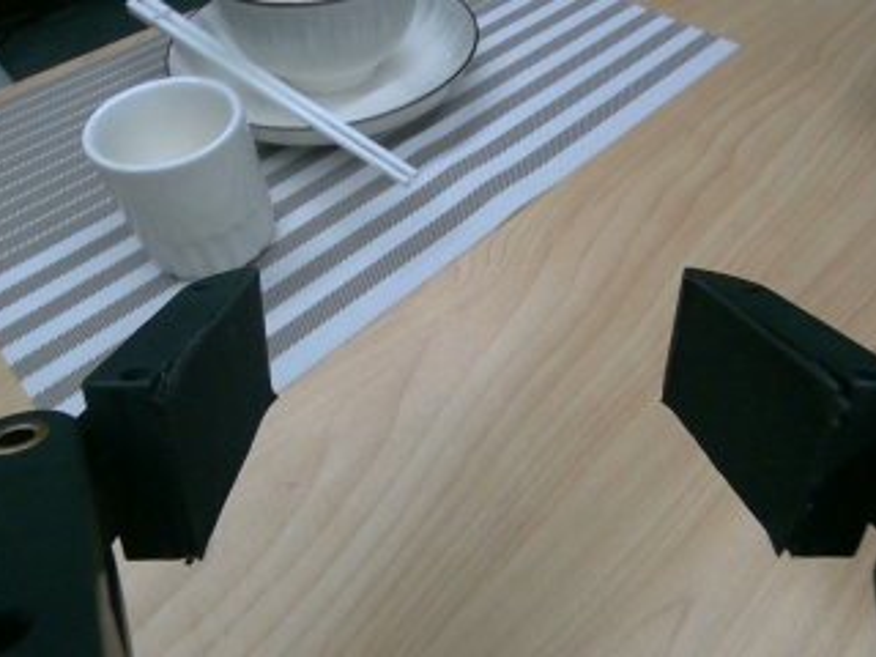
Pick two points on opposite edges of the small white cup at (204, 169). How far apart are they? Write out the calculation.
Real size ≈ 5.7 cm
Endpoints: (117, 199), (255, 153)
Size in the image = √((255 − 117)² + (199 − 153)²) = 145 px
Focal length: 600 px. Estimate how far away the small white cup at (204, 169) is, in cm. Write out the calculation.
Distance from the camera = focal length × real size / size in the image = 600 × 5.7 / 145 = 23.6 cm
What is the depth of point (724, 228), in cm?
29.0
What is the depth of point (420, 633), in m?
0.19
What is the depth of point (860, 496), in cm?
7.6
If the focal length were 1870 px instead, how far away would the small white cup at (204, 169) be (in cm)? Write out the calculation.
Distance from the camera = focal length × real size / size in the image = 1870 × 5.7 / 145 = 73.5 cm
